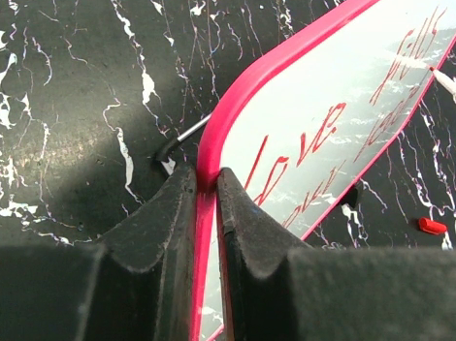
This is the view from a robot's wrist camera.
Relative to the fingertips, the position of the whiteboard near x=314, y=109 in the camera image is higher.
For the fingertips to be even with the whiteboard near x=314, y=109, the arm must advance 4.2 cm.
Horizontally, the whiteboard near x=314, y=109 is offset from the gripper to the right.
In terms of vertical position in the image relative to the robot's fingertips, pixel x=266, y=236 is further down.
